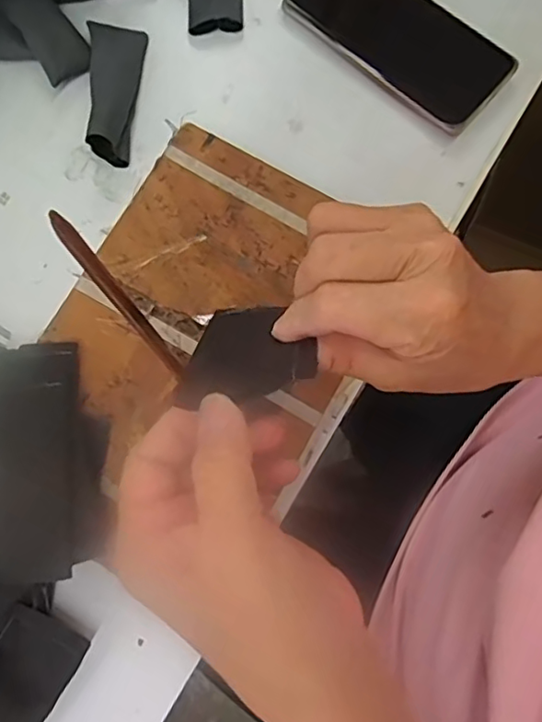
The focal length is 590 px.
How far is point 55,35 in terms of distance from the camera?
40.2 centimetres

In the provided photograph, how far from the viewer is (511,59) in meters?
0.43

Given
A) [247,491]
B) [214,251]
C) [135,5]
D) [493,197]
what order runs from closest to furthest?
[247,491], [214,251], [135,5], [493,197]

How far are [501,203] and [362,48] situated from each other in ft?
2.73

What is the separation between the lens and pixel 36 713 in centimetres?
32.9

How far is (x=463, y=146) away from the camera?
1.401 ft

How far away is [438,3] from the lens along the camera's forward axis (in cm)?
43.3

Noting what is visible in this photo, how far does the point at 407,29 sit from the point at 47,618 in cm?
45.8

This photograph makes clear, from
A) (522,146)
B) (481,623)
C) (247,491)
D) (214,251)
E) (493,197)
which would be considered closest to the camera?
(247,491)

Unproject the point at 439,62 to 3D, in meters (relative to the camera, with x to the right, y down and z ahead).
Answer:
(0.119, -0.214, 0.424)

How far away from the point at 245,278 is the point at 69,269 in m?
0.12

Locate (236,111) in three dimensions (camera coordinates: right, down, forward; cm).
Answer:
(-2.6, -18.1, 42.1)

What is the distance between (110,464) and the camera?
13.98 inches

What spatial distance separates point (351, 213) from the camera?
231 millimetres

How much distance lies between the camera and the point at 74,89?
1.342 ft

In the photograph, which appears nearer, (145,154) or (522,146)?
(145,154)

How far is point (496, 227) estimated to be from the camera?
4.124ft

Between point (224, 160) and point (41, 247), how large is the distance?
137 mm

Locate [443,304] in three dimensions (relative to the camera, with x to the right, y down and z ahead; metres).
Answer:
(0.060, -0.020, 0.212)

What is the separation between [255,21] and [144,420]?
0.31 m

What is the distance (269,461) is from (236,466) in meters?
0.04

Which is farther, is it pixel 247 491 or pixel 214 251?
pixel 214 251

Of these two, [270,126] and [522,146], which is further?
[522,146]
